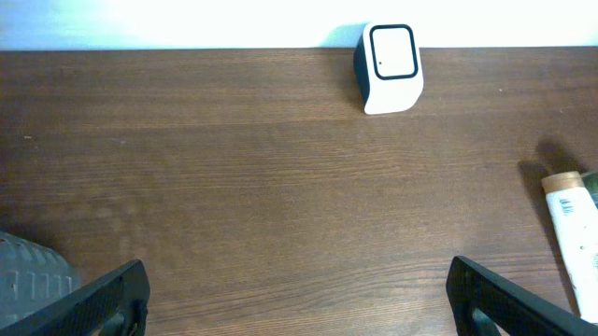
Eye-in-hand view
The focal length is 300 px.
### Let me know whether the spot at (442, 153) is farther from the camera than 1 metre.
no

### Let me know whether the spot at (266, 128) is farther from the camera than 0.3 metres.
yes

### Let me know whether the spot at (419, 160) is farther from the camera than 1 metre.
no

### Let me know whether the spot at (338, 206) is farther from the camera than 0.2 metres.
yes

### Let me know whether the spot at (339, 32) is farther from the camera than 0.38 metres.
yes

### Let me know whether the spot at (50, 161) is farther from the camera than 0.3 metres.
yes

